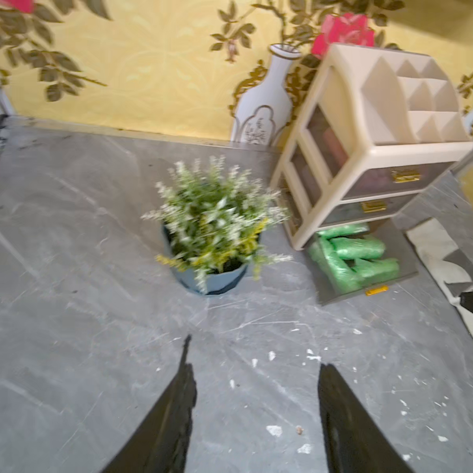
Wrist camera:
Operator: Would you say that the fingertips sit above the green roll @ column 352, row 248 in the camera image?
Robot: no
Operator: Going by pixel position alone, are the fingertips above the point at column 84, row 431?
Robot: yes
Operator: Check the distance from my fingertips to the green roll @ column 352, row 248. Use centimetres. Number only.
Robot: 44.1
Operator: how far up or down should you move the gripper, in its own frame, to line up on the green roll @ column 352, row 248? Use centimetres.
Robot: down 16.6
